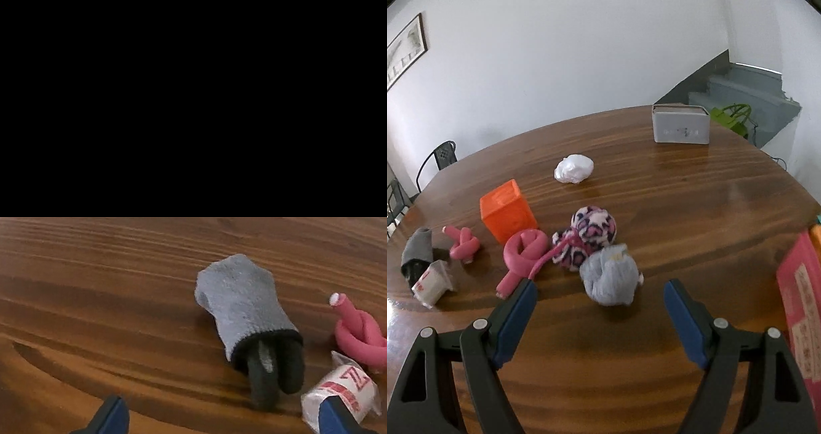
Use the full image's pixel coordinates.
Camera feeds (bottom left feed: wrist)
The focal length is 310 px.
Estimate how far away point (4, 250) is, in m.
0.276
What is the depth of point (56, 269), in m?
0.266
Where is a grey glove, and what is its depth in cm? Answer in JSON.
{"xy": [244, 307], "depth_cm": 20.0}
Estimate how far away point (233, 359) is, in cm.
19.6
